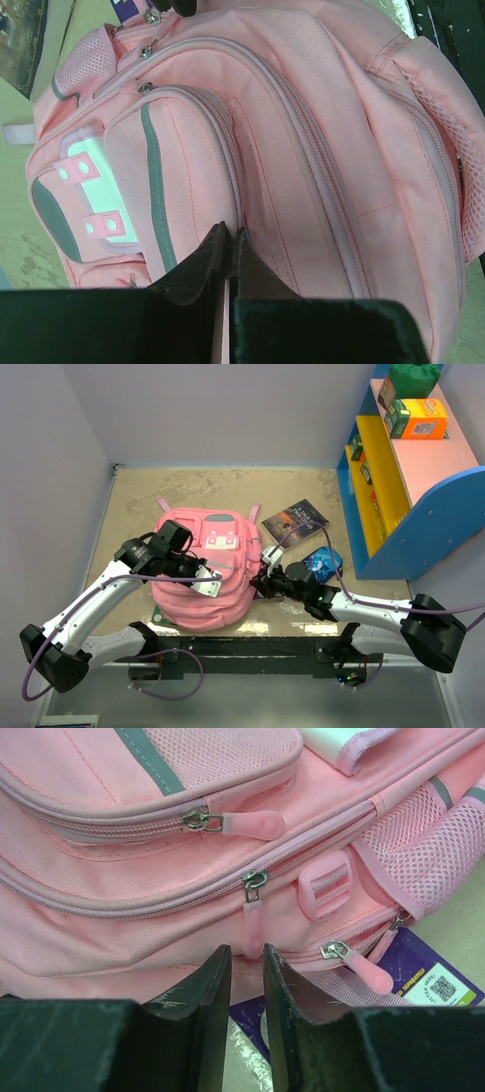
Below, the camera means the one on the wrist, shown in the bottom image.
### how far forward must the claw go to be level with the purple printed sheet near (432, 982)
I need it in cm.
About 0.9 cm along the axis.

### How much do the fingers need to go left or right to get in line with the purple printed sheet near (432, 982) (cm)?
Close to 12.4 cm right.

